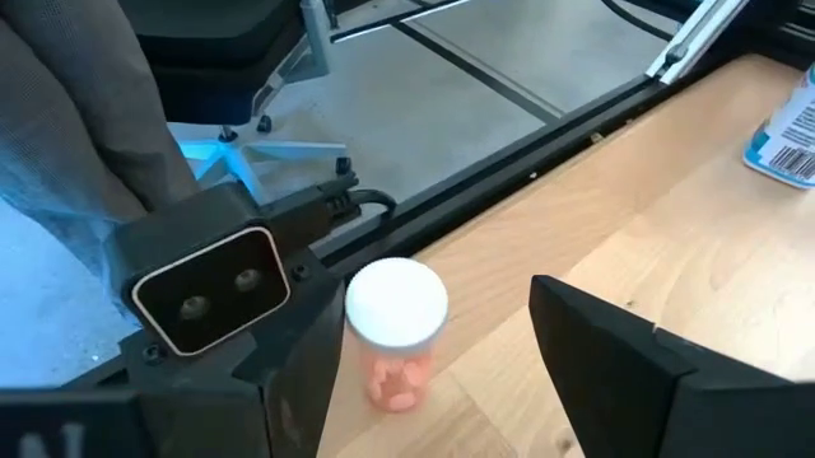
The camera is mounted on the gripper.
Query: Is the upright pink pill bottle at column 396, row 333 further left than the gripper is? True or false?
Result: true
